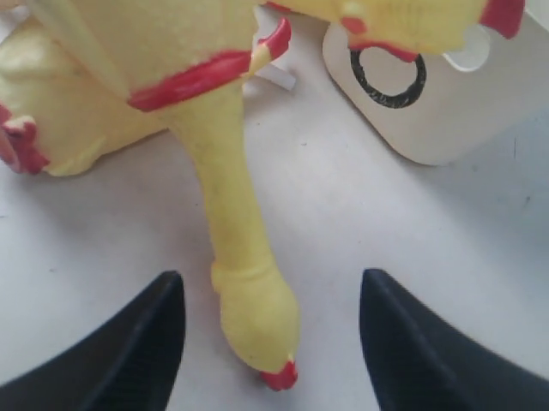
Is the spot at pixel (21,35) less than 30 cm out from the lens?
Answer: yes
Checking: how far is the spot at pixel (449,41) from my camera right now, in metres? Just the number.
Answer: 0.188
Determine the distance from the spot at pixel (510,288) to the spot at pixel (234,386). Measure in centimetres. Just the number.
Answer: 22.5
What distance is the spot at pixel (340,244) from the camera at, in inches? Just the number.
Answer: 11.4
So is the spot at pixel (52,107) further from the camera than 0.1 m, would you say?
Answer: yes
